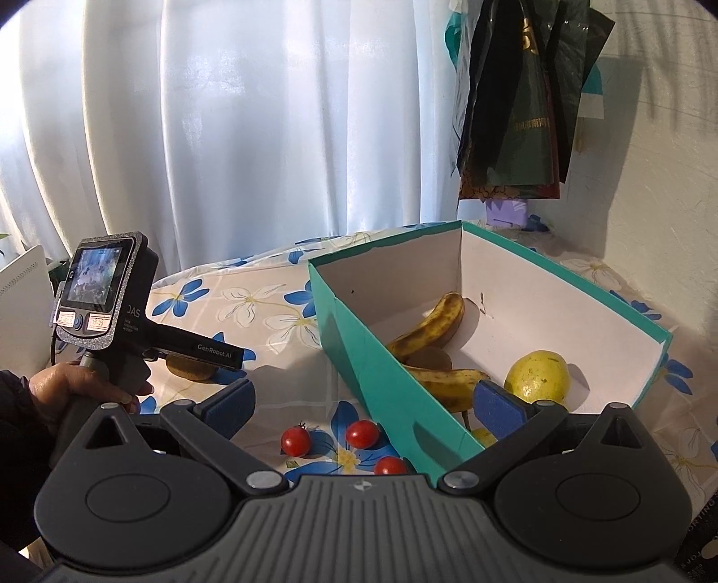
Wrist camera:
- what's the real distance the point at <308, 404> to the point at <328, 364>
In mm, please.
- 59 mm
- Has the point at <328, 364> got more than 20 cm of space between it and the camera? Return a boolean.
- True
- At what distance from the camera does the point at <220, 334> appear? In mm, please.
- 418 mm
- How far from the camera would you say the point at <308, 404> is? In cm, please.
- 31.4 cm
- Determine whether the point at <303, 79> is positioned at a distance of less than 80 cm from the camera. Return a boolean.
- True
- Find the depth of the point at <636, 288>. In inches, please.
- 16.7 in
